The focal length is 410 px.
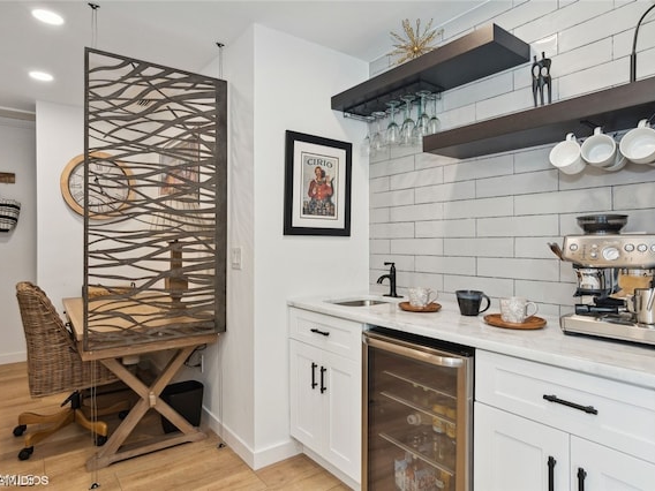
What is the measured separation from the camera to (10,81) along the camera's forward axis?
10.5 ft

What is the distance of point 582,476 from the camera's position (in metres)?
1.16

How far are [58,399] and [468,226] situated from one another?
11.1 feet

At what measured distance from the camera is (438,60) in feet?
6.41

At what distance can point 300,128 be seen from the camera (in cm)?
247

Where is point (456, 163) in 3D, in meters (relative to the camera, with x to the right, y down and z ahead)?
(0.71, -0.46, 2.27)

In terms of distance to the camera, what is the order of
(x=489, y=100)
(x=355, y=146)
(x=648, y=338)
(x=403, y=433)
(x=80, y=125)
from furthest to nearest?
(x=80, y=125) → (x=355, y=146) → (x=489, y=100) → (x=403, y=433) → (x=648, y=338)

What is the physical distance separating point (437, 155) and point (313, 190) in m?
0.77

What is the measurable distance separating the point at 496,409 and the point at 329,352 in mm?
895

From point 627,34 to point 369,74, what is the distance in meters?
1.52

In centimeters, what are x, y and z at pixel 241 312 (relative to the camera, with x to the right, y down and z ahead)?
(-51, 40, 239)

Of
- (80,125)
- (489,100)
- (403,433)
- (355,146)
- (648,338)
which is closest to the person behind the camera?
(648,338)

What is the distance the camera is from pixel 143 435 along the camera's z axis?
2.66m

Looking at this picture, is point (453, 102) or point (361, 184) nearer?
point (453, 102)

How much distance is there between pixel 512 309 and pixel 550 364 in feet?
1.27

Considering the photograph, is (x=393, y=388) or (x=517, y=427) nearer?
(x=517, y=427)

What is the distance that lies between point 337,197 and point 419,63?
0.94 m

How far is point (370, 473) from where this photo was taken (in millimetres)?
1861

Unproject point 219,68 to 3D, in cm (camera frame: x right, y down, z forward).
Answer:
(-71, -117, 267)

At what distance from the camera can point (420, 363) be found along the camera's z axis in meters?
1.65

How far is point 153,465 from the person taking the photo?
2.29 meters

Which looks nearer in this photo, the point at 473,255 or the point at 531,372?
the point at 531,372

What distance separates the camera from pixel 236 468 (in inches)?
89.3
